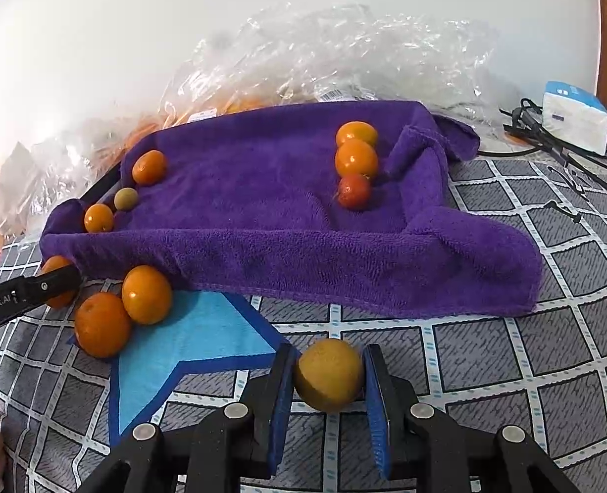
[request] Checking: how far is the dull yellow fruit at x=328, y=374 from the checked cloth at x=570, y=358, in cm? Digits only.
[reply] 11.2
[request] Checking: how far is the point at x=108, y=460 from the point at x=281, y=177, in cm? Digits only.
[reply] 22.0
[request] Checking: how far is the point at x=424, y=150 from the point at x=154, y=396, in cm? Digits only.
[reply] 21.3
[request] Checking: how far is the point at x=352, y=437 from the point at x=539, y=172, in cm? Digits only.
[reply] 24.3
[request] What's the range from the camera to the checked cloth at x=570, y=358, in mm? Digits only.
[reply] 91
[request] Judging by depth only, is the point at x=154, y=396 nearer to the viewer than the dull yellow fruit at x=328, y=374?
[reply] No.
